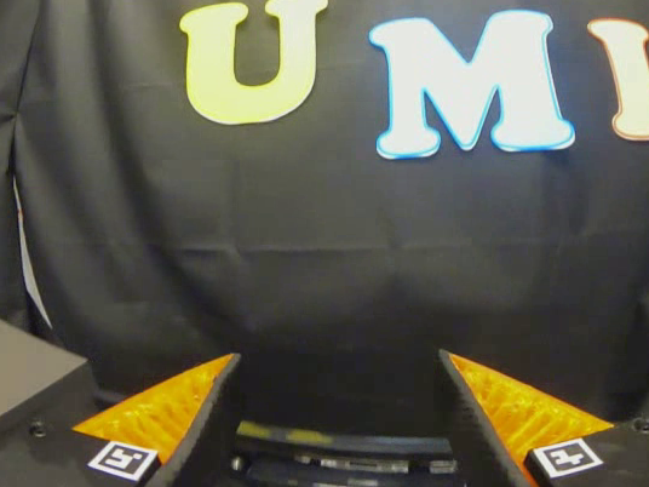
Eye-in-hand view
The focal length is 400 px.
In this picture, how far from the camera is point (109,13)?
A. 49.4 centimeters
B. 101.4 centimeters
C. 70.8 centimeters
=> C. 70.8 centimeters
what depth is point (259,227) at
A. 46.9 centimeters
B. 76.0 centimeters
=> B. 76.0 centimeters
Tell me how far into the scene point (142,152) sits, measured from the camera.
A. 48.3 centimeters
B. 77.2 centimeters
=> B. 77.2 centimeters
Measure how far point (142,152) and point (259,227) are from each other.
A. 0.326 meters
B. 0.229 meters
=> A. 0.326 meters
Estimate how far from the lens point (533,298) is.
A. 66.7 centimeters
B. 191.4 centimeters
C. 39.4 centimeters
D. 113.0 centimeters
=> A. 66.7 centimeters
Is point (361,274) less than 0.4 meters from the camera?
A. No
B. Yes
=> A. No
